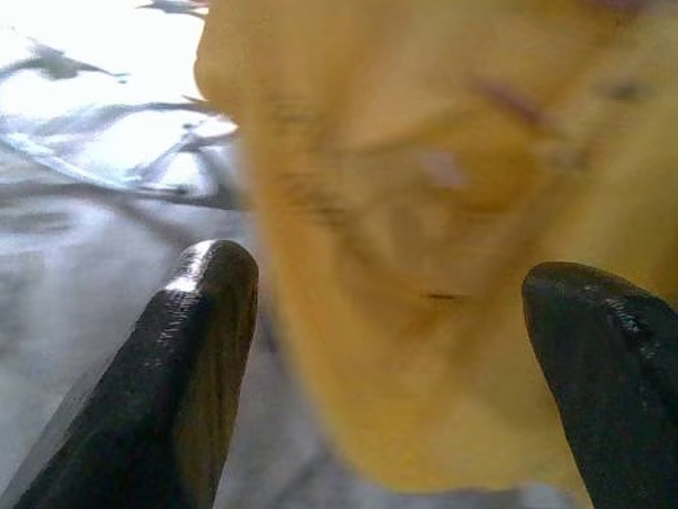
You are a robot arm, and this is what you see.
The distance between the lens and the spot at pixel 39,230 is nine hundred eighty-three millimetres.
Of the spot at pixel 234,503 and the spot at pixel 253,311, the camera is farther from the spot at pixel 234,503.
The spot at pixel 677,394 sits fifty-nine millimetres from the camera.
